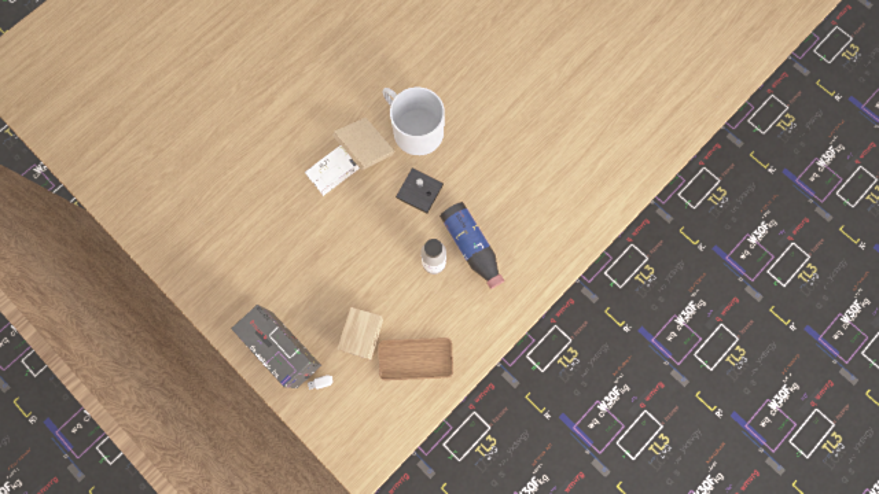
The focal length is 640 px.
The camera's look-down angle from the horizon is 77 deg.
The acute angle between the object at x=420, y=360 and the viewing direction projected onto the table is 88 deg.
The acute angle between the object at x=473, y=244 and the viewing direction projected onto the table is 30 deg.
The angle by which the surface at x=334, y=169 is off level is 1 deg.
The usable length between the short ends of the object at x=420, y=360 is 12.5 cm.
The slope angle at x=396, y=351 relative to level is 0 deg.
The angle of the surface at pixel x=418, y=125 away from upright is 90 deg.
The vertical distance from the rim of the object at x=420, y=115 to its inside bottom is 8.3 cm.
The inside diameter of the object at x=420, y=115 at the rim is 9.2 cm.
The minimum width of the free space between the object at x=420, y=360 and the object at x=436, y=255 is 11.6 cm.
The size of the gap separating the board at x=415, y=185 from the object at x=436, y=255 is 7.2 cm.
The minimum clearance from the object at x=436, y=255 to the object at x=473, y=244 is 2.8 cm.
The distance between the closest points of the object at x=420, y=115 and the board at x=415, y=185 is 2.9 cm.
